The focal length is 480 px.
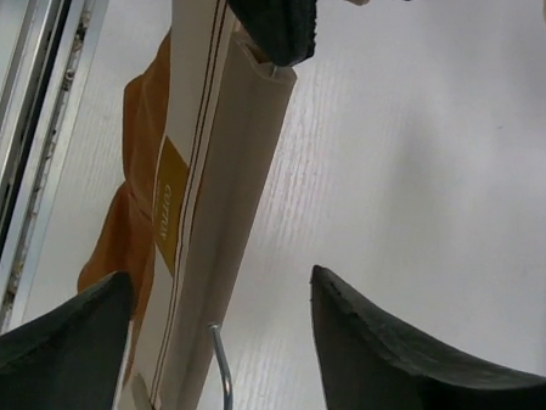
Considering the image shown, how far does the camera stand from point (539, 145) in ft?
1.348

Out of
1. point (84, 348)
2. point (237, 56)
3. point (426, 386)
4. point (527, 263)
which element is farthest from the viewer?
point (527, 263)

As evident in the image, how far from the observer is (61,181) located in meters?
0.367

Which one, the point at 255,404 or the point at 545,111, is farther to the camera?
the point at 545,111

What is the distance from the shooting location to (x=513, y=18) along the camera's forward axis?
423 millimetres

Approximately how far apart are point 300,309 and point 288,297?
0.013m

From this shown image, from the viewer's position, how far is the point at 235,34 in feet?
0.389

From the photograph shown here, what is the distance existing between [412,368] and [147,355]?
22.1 centimetres

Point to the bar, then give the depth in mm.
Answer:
[212, 192], 149 mm

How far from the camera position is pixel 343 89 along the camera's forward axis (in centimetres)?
39.9

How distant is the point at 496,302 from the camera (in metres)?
0.390

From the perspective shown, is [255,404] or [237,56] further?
[255,404]

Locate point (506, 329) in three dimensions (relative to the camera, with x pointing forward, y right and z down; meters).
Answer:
(0.388, 0.183, 0.098)

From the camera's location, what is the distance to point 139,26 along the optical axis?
388 millimetres

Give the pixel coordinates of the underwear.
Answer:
(134, 167)

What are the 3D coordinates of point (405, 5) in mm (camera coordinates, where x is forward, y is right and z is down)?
(414, 110, -167)

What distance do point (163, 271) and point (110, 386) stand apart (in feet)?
0.366

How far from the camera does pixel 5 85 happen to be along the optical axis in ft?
1.223

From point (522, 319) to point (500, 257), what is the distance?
0.051m
